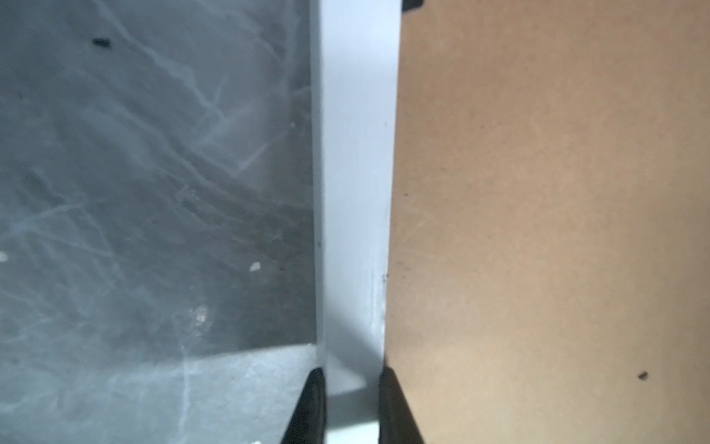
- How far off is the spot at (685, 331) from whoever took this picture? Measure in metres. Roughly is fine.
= 0.13
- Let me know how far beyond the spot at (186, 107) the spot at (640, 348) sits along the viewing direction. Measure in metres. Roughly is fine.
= 0.05
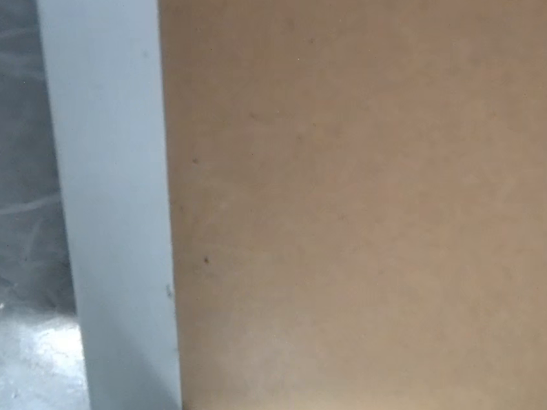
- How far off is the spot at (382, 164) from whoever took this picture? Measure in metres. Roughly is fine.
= 0.09
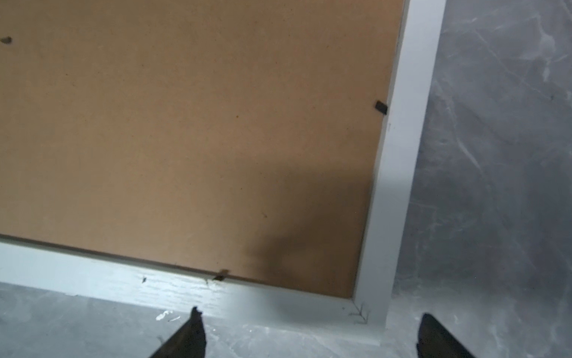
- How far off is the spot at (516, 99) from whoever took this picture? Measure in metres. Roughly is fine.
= 0.14
